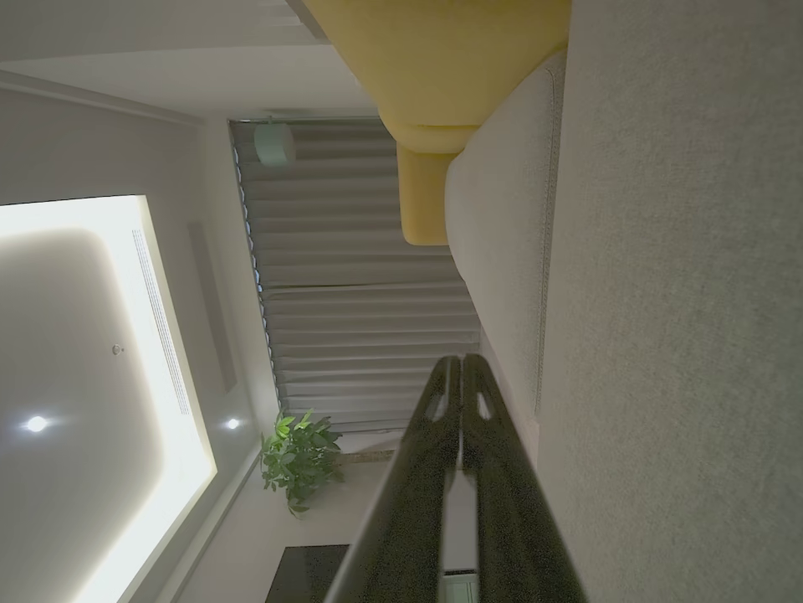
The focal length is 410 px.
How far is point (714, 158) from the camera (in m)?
0.159
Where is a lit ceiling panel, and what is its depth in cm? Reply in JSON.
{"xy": [29, 378], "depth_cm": 178.6}
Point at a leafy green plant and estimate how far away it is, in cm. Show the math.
Position in the image: (299, 456)
Edge pixels: (298, 418), (303, 510)
Span in pixels = √((303 − 298)² + (510 − 418)²) = 92 px
True span ≈ 75.3 cm
Distance from the camera = focal length × true span ÷ span in pixels = 410 × 75.3 ÷ 92 = 335.6 cm
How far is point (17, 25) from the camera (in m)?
1.463
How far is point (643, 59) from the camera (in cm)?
20.8
